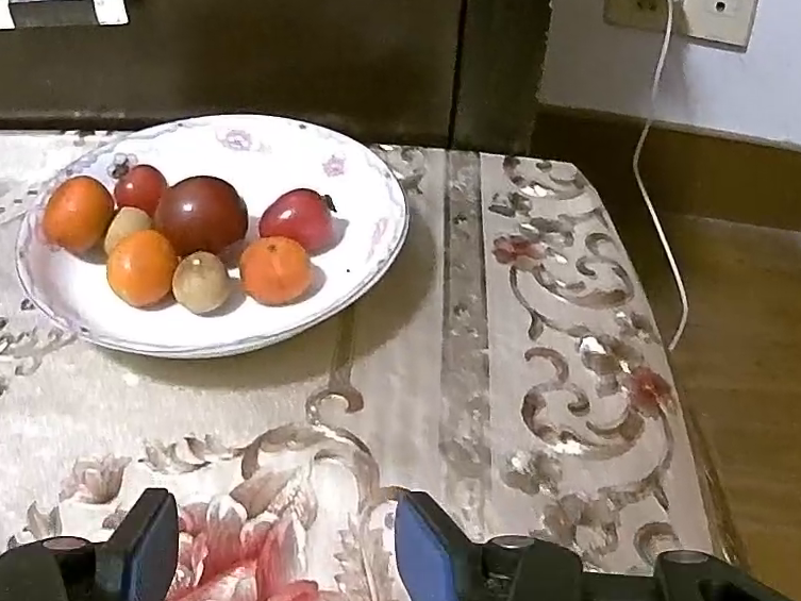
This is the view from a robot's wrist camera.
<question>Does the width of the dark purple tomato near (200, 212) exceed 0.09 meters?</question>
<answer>no</answer>
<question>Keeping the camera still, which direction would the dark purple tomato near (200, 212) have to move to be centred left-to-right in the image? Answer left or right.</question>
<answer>right</answer>
